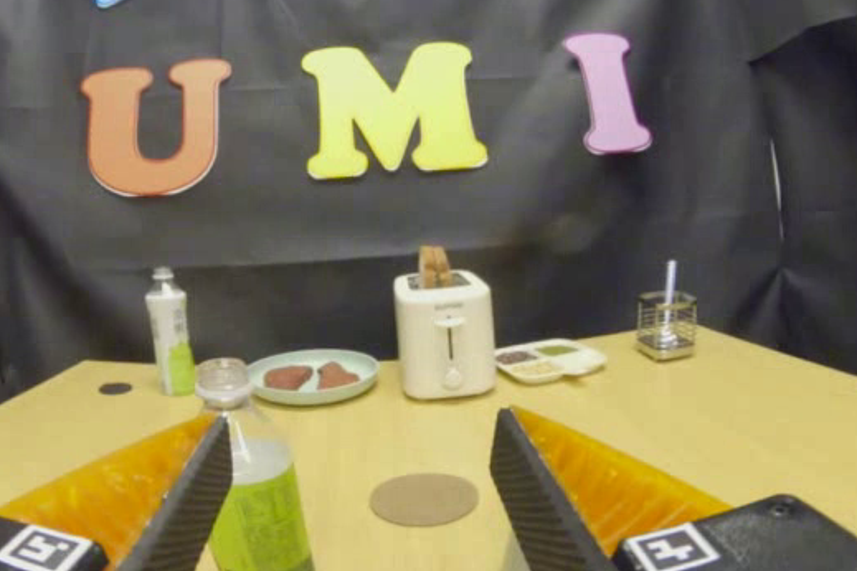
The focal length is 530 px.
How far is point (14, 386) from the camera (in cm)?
86.1
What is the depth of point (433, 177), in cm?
98.9
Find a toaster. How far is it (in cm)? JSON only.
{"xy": [445, 334], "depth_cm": 65.6}
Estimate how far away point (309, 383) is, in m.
0.73
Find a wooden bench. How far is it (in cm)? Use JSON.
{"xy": [783, 431], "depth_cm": 36.0}
